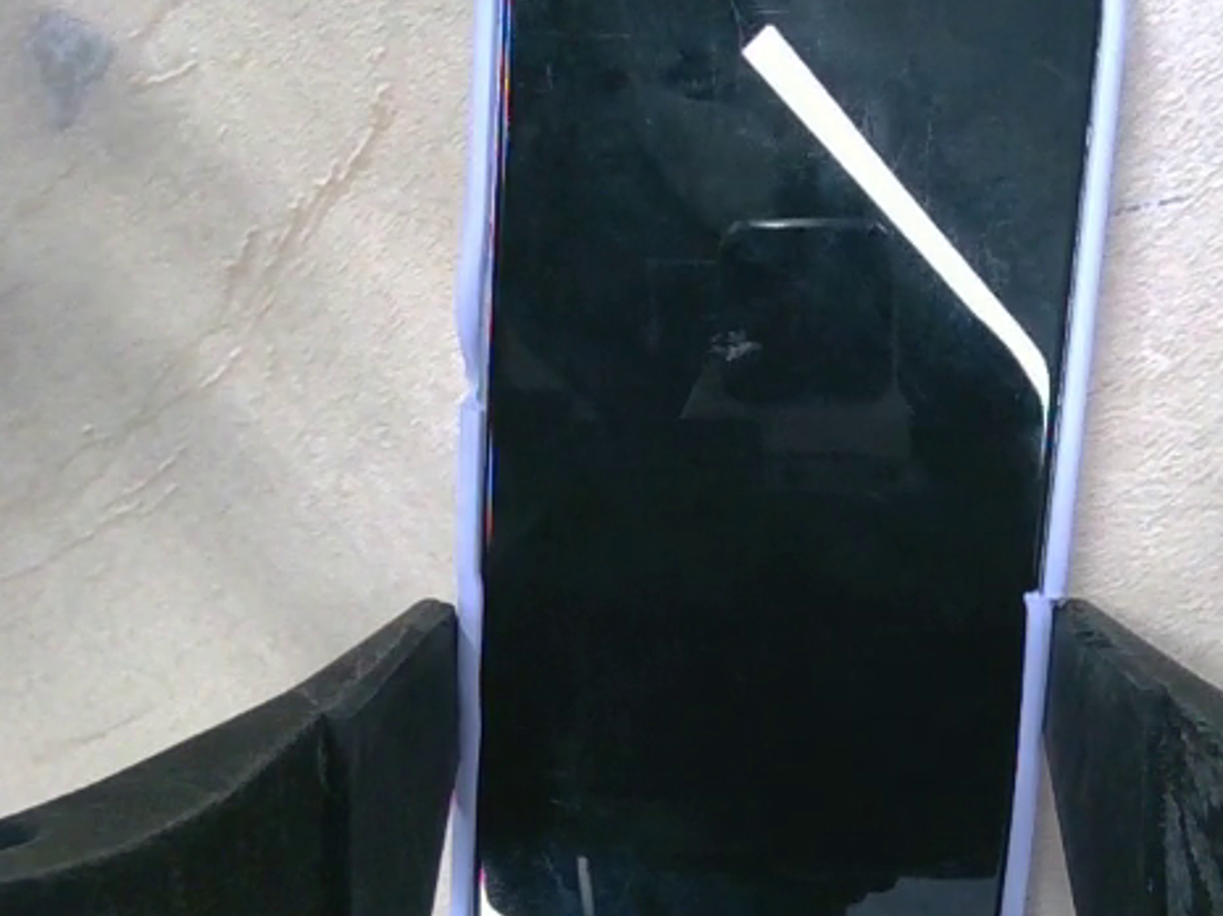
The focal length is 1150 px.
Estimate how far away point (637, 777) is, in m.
0.144
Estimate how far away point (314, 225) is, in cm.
17.6
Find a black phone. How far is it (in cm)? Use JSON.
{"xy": [798, 93], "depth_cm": 13.3}
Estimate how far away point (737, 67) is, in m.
0.133
